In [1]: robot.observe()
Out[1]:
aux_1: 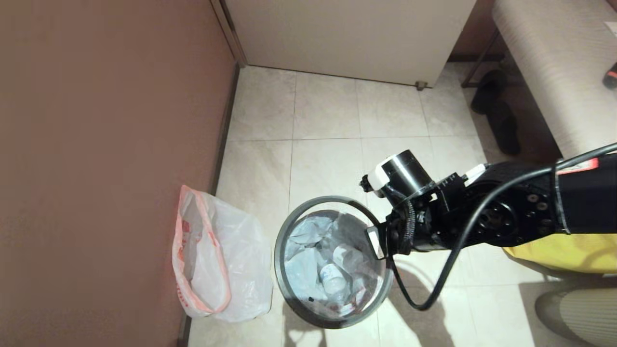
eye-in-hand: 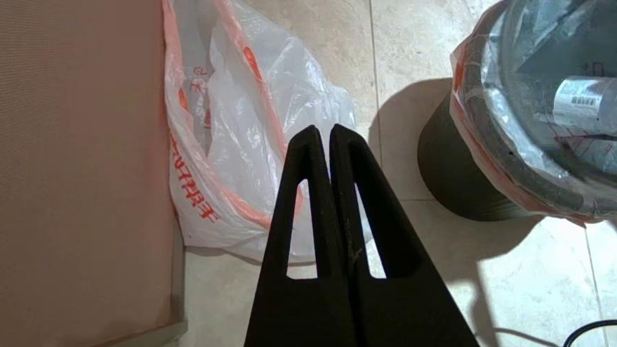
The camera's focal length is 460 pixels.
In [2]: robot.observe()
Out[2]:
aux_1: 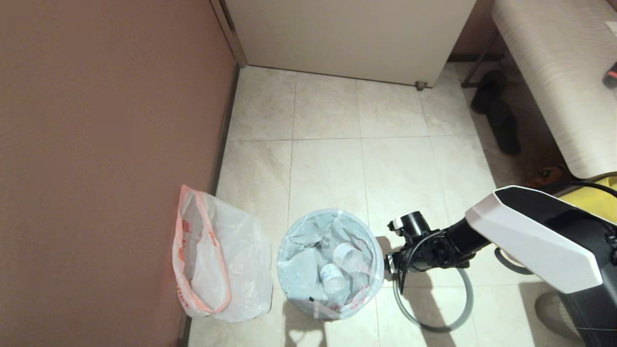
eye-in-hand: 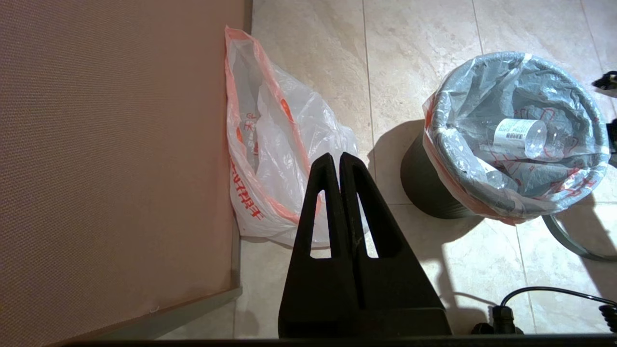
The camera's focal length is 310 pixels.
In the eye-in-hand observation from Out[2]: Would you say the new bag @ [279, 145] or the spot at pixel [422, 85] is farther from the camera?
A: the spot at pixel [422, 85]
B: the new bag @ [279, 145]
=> A
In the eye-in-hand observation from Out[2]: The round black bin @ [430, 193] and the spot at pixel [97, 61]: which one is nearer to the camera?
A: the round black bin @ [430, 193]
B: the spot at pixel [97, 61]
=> B
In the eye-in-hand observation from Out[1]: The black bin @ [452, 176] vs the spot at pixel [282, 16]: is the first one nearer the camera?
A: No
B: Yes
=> B
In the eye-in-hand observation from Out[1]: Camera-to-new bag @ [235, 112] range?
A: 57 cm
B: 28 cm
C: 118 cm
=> A
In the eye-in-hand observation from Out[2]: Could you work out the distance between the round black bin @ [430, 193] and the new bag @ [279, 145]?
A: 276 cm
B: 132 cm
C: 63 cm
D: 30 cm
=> D
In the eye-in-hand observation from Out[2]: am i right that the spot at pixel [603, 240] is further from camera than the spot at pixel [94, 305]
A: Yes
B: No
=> A
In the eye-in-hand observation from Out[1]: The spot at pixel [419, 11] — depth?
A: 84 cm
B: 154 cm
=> A
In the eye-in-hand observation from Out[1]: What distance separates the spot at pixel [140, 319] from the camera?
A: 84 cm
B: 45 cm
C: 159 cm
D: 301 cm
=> B
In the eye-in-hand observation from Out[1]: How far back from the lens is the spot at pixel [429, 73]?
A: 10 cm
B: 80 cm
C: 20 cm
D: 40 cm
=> B
